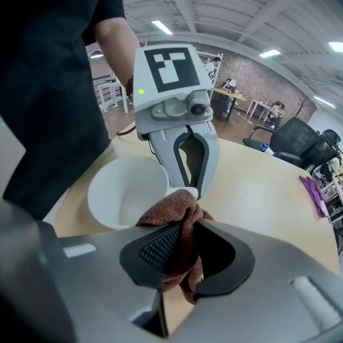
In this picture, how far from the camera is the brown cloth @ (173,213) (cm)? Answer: It's about 9.6cm away.
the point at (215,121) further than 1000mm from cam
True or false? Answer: true
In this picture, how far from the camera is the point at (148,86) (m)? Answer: The camera is 0.083m from the point at (148,86).
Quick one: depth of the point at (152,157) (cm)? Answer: Looks like 27.6cm.
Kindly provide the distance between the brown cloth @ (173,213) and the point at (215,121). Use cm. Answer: 303.6cm
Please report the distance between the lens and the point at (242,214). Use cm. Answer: Somewhere near 17.8cm.
